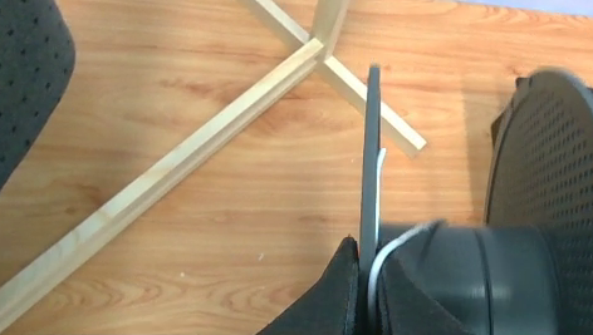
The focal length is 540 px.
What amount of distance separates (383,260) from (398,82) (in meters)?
0.455

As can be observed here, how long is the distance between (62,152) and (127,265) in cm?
11.3

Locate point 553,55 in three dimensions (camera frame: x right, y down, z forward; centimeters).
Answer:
(30.0, -13.1, 60.2)

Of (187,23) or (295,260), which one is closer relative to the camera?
(295,260)

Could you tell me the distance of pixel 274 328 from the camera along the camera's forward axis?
0.089 metres

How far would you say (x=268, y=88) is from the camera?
1.580 feet

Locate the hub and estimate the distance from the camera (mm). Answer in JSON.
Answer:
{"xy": [483, 280], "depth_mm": 176}

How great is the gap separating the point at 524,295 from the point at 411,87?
1.341 feet

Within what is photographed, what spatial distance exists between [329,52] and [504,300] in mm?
379

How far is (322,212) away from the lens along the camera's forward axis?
492 mm

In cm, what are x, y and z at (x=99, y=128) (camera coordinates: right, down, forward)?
(-16.7, -3.3, 49.6)

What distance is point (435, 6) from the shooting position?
1.976 feet

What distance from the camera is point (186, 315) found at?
444mm

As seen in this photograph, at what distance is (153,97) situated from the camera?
514mm

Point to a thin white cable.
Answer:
[398, 241]

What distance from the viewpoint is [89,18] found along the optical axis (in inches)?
21.15

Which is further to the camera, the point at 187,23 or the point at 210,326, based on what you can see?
the point at 187,23

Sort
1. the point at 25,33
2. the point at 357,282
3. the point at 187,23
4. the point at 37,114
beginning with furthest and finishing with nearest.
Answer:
the point at 187,23 > the point at 37,114 > the point at 25,33 > the point at 357,282

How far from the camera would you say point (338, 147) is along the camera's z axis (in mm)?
519
